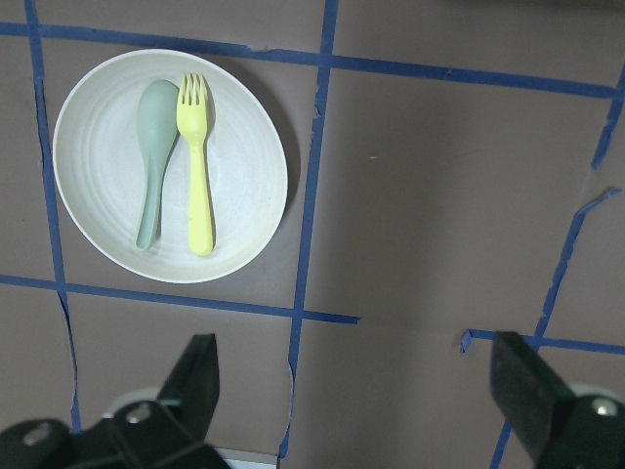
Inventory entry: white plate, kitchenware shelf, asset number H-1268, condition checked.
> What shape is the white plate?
Round
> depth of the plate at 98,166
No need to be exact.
40 centimetres
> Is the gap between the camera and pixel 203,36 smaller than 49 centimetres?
yes
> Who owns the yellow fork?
Can't tell from the photo
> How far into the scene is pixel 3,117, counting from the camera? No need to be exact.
40 centimetres
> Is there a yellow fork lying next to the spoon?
Yes, a yellow fork lies beside the spoon.
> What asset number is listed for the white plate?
H-1268
